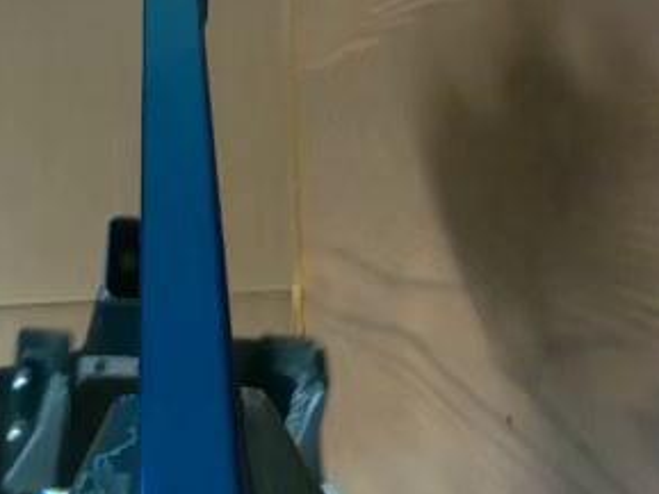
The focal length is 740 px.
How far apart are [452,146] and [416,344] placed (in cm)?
16.2

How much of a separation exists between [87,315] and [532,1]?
2.059 feet

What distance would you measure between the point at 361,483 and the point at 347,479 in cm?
5.2

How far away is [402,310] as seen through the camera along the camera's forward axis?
60.3 centimetres

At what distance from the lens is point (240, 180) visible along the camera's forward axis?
0.891 m

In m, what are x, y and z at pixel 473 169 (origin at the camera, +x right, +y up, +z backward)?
(0.084, 0.048, -0.472)

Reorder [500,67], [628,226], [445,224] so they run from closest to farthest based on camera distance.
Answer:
1. [628,226]
2. [500,67]
3. [445,224]

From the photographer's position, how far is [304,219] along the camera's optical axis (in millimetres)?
877

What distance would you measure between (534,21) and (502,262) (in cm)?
13.5

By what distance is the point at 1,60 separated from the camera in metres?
0.775

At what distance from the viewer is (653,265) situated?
333 millimetres

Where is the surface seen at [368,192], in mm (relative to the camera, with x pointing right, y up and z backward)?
(31, 48, -659)

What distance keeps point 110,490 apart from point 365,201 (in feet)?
1.983

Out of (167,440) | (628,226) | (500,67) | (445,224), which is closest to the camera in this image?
(167,440)

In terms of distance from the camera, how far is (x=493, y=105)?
1.450 feet

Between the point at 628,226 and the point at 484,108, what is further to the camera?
the point at 484,108

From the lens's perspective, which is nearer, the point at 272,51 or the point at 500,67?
the point at 500,67

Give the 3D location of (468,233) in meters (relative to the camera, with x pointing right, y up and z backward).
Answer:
(0.083, 0.010, -0.486)

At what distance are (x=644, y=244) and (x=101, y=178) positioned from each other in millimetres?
631

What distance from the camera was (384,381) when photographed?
0.655m

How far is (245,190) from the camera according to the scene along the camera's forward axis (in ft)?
2.930

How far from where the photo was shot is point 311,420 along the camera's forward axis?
30.8 cm
